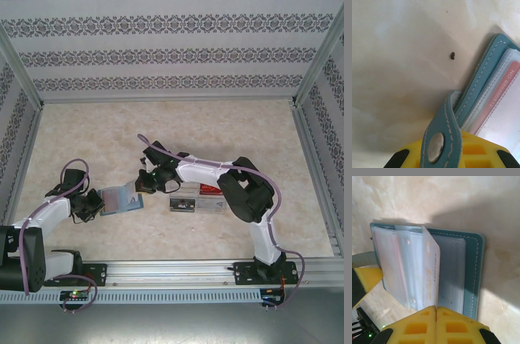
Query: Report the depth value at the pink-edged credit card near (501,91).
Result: Depth: 9.0 centimetres.
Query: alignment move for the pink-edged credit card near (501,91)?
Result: Shift it 3.2 centimetres right and 2.9 centimetres up.
